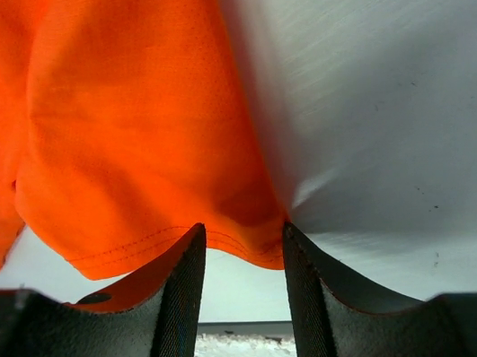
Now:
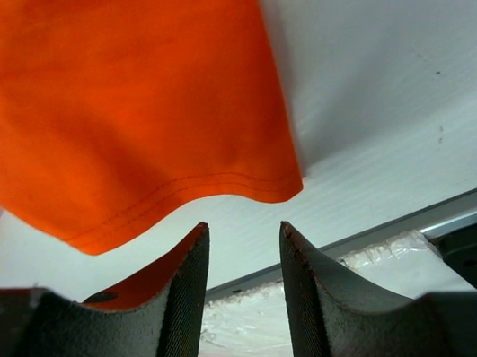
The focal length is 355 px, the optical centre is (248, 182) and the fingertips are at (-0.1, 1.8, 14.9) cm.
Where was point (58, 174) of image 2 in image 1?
[73, 202]
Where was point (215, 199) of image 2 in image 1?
[213, 252]
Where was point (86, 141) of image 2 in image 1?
[101, 179]
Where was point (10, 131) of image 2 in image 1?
[37, 159]
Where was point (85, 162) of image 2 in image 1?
[96, 198]
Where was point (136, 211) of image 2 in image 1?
[136, 248]
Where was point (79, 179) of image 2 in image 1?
[89, 211]
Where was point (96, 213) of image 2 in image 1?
[100, 243]
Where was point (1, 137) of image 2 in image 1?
[30, 163]
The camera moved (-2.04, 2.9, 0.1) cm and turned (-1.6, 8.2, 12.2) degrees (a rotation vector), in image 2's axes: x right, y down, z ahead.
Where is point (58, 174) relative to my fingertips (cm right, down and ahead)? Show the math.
Match in image 1: (73, 202)
Lens distortion: small
Corrected for the turn = (73, 202) rotated by (1.6, -8.2, -12.2) degrees = (14, 239)
Shift in y = 239 - 174 = 65 px
Pixels from centre = 239 - 182 = 57 px
Depth = (focal length * move down - pixels from centre * move ahead) / shift = (355 * 2.9 - 57 * 0.1) / 65 = (1029.5 - 5.7) / 65 = 1023.8 / 65 = 15.8 cm
Right of the camera = (x - centre x) * depth / focal length = (58 - 248) * 15.8 / 355 = -8.5 cm
Down from the camera = (y - centre y) * depth / focal length = (174 - 182) * 15.8 / 355 = -0.4 cm
Offset = (right, down, depth) - fingertips = (-8.5, -0.4, 15.8) - (-0.1, 1.8, 14.9) = (-8.4, -2.2, 0.9) cm
Would the fingertips close on that exact spot? no
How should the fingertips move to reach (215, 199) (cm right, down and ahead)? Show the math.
Match in image 1: (213, 252)
Lens distortion: small
Corrected for the turn = (213, 252) rotated by (1.6, -8.2, -12.2) degrees = (176, 255)
Shift in y = 255 - 199 = 56 px
Pixels from centre = 255 - 182 = 73 px
Depth = (focal length * move down - pixels from centre * move ahead) / shift = (355 * 2.9 - 73 * 0.1) / 56 = (1029.5 - 7.3) / 56 = 1022.2 / 56 = 18.3 cm
Right of the camera = (x - centre x) * depth / focal length = (215 - 248) * 18.3 / 355 = -1.7 cm
Down from the camera = (y - centre y) * depth / focal length = (199 - 182) * 18.3 / 355 = 0.9 cm
Offset = (right, down, depth) - fingertips = (-1.7, 0.9, 18.3) - (-0.1, 1.8, 14.9) = (-1.6, -0.9, 3.4) cm
Would the fingertips close on that exact spot? no
